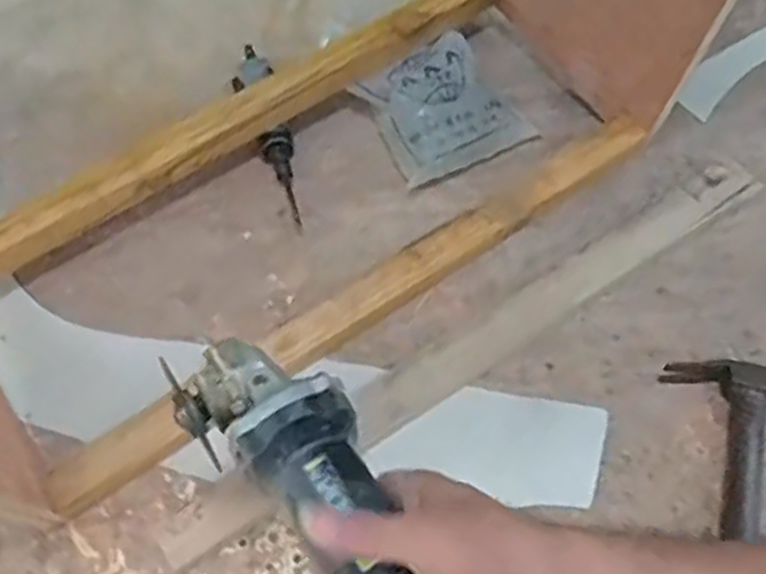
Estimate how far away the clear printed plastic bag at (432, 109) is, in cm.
91.2
